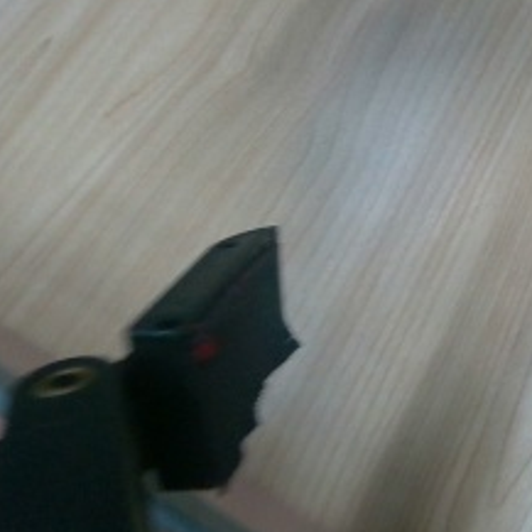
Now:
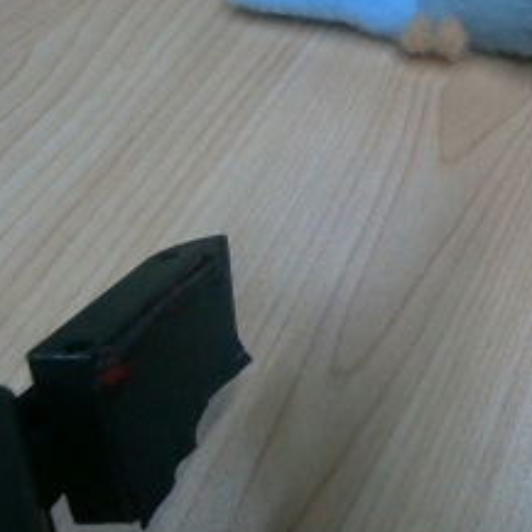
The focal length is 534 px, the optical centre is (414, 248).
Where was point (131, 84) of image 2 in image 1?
[390, 161]
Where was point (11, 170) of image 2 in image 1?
[329, 226]
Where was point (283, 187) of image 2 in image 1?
[505, 246]
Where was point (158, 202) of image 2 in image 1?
[427, 253]
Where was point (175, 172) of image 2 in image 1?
[434, 232]
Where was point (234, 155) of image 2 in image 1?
[470, 221]
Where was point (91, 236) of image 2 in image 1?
[392, 275]
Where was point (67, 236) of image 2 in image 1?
[377, 274]
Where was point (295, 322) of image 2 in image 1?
[524, 336]
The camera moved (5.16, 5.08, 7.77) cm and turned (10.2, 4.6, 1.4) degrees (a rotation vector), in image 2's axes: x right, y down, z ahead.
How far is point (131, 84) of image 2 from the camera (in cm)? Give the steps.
Same point in image 1: (390, 161)
Lens distortion: small
Without the rotation = (390, 161) rotated by (-10.2, -4.6, -1.4) degrees = (346, 258)
Disparity in x = 346 − 131 = 215 px
Pixels from centre = 346 − 414 = -68 px
Depth = (focal length × move right − pixels from centre × move ahead) / disparity = (534 × 5.16 − (-68) × 7.77) / 215 = (2755.44 − (-528.36)) / 215 = 3283.8 / 215 = 15.3 cm
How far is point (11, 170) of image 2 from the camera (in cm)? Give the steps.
Same point in image 1: (329, 226)
Lens distortion: too large to triangulate
Estimated depth ≈ 13.5 cm
